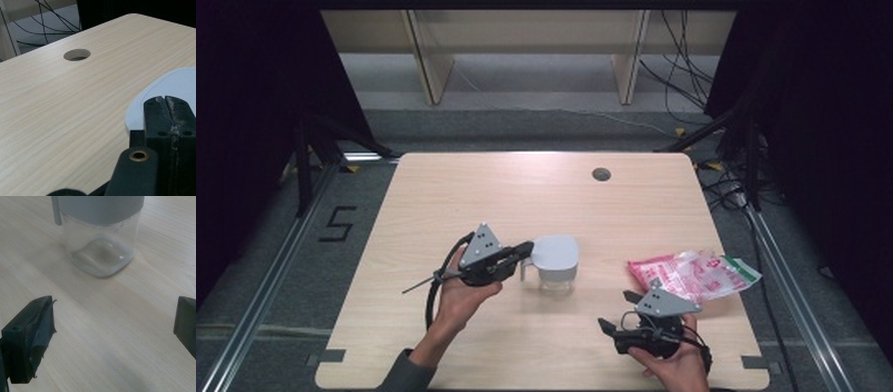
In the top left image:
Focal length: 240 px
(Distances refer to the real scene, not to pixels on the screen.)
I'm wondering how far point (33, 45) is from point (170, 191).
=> ~1942 mm.
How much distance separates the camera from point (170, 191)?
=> ~82 mm.
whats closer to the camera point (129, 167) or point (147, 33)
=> Point (129, 167).
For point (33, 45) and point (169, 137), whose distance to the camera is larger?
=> Point (33, 45).
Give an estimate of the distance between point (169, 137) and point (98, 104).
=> ~261 mm.
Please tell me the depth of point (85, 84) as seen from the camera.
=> ~383 mm.
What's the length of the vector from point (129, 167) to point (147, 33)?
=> ~497 mm.
